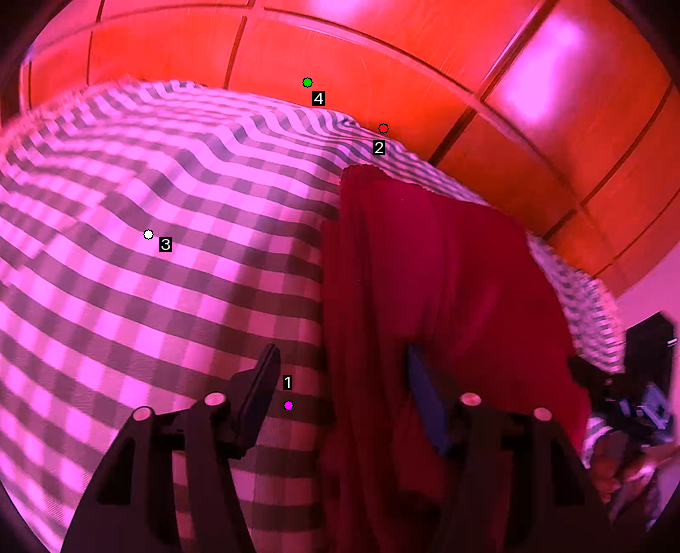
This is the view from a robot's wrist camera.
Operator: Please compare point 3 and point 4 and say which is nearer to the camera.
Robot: point 3
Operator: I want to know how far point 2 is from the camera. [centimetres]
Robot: approx. 38.4 cm
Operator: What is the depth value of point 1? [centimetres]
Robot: approx. 11.6 cm
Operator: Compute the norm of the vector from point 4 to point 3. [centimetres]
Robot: approx. 35.6 cm
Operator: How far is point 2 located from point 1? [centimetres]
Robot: approx. 43.3 cm
